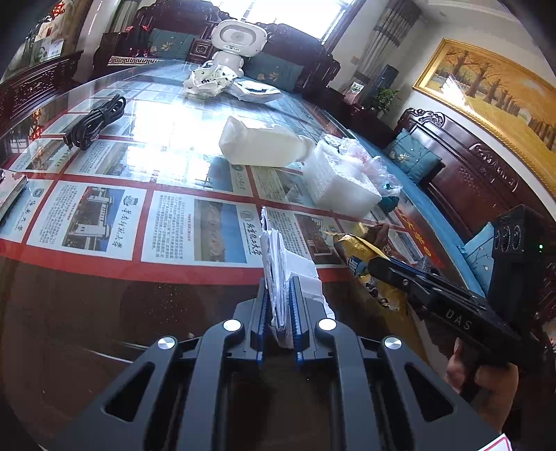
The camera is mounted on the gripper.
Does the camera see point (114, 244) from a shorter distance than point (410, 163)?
yes
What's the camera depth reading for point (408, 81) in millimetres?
roughly 1612 mm
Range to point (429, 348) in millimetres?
roughly 180 mm
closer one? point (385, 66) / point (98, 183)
point (98, 183)
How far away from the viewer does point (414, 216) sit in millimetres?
roughly 472 mm
